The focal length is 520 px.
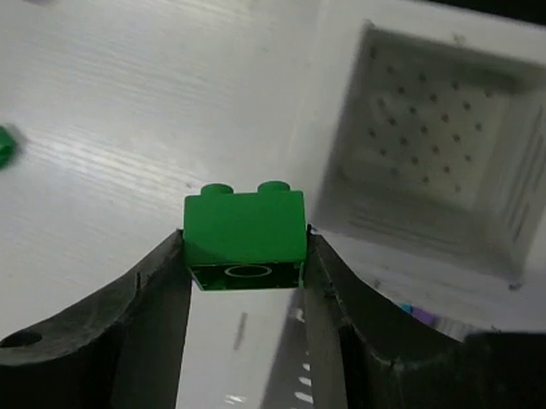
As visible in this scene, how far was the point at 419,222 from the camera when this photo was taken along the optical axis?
231 millimetres

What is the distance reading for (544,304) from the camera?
0.180 meters

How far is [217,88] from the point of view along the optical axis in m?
0.318

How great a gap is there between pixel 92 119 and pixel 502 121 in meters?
0.251

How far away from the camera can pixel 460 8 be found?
0.539 ft

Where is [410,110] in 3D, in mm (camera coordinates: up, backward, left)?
(50, -275, -73)

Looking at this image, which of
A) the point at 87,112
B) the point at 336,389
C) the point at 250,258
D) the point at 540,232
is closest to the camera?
the point at 336,389

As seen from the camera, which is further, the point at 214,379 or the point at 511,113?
the point at 214,379

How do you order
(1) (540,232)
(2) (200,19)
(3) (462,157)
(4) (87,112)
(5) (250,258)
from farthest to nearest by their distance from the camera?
(4) (87,112) → (2) (200,19) → (3) (462,157) → (1) (540,232) → (5) (250,258)

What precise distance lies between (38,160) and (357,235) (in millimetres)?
257

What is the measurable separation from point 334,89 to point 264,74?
5.53 inches

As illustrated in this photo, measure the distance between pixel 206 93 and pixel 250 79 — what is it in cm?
2.9

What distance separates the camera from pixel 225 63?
314 mm

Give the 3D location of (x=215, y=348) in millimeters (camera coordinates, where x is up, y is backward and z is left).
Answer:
(-99, -362, 40)

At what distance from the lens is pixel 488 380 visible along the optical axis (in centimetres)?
3.3

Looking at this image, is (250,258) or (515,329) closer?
(250,258)

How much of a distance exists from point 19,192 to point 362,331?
1.139 ft

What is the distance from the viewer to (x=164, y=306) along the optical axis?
0.109m

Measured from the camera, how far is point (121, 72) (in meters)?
0.328

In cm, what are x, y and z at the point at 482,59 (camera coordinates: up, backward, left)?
(5.2, -18.3, -7.5)

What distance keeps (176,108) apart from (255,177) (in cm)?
6.7

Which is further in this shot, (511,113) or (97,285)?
(97,285)

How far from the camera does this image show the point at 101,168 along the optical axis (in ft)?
1.139
